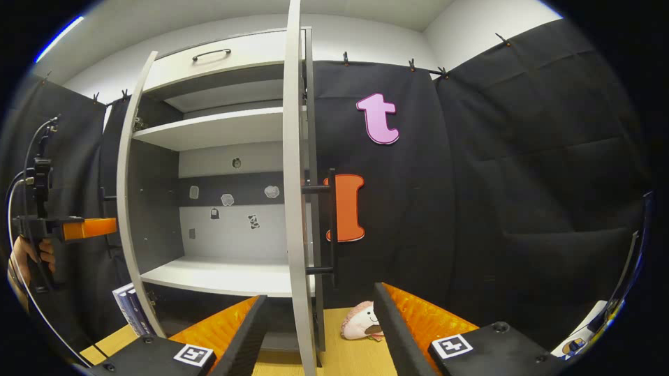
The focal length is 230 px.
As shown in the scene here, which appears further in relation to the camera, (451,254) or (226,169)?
(451,254)

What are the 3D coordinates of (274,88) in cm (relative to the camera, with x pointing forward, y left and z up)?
(63.3, 18.3, 36.2)

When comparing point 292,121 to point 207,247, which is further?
point 207,247

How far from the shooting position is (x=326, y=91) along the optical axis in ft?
3.283

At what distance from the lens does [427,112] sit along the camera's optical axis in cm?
101.2

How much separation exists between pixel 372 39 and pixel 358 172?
3.506 feet

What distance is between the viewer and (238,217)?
0.737 meters

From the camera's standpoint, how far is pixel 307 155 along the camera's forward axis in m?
0.446

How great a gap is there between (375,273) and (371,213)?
0.326 meters

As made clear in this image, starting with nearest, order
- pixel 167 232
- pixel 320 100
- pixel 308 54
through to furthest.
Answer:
pixel 308 54 → pixel 167 232 → pixel 320 100

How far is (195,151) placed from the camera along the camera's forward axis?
0.725 metres

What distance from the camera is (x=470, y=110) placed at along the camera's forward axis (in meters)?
0.859

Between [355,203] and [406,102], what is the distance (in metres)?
0.639

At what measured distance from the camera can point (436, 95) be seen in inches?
40.19

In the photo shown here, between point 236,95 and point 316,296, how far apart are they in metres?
0.724

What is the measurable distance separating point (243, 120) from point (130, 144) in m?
0.346

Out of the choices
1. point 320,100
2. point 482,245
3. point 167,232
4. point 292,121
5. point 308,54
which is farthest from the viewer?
point 320,100

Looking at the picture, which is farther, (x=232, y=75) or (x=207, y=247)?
(x=207, y=247)

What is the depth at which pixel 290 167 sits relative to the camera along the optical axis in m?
0.205

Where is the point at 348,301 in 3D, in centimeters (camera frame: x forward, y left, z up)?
(94.5, -7.5, -61.6)

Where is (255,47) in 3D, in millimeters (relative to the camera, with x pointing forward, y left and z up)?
(458, 197, 432)

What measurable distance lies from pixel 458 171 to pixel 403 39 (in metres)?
1.232

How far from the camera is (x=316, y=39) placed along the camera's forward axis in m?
1.104
